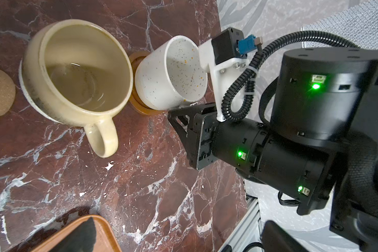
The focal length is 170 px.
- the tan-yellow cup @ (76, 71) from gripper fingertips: 9.3 inches
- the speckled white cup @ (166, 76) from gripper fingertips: 7.0 inches
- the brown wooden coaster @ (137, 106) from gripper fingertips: 9.2 inches
